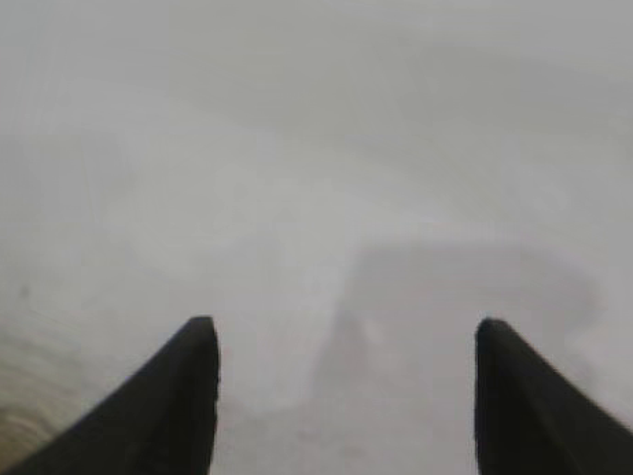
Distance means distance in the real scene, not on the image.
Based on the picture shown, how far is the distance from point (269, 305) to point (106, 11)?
0.482 ft

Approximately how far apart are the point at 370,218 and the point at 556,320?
2.92 inches

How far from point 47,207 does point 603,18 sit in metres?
0.23

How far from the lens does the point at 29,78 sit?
30.5 centimetres

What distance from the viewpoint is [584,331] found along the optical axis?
23.7 centimetres

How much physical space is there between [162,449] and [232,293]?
0.18m

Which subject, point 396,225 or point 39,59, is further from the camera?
point 39,59

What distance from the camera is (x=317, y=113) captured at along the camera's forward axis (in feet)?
0.89

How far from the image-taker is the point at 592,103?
0.25 meters

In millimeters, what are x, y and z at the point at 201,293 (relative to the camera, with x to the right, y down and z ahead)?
(-44, 21, 272)

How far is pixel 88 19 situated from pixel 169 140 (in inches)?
2.73

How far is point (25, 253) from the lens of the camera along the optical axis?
0.29m

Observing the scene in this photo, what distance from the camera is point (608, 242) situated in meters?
0.24

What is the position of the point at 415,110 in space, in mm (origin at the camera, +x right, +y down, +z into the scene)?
(37, -48, 263)

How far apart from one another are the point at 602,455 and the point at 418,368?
6.66 inches

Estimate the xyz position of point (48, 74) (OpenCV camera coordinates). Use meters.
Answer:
(-0.114, -0.070, 0.303)

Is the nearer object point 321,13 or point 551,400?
point 551,400

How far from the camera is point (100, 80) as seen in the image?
0.973 feet

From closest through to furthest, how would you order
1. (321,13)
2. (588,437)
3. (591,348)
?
(588,437) → (591,348) → (321,13)

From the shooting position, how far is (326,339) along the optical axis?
0.26m

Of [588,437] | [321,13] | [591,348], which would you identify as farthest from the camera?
[321,13]

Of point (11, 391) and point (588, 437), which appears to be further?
point (11, 391)

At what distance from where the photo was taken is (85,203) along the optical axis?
289 millimetres
